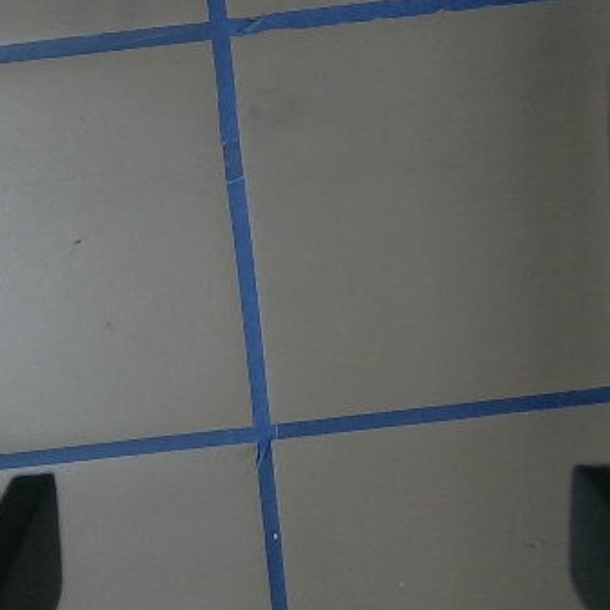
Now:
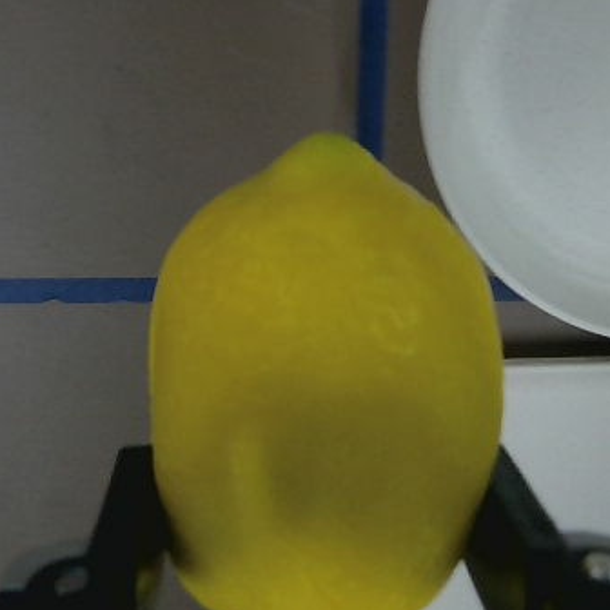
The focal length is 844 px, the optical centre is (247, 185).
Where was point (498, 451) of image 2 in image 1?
on the gripper
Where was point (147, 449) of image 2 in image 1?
on the gripper
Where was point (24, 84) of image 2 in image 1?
out of view
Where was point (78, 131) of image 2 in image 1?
out of view
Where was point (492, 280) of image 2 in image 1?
out of view
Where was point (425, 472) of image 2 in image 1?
out of view
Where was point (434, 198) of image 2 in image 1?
out of view
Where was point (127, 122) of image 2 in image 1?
out of view
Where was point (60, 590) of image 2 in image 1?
on the gripper
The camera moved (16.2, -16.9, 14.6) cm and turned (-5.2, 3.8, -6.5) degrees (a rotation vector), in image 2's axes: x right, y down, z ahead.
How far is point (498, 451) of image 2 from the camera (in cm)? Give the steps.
Same point in image 1: it moves with the camera, so can't triangulate
Depth by eye ≈ 14.5 cm
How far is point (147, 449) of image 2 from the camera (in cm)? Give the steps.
Same point in image 1: it moves with the camera, so can't triangulate
Depth by eye ≈ 15.3 cm
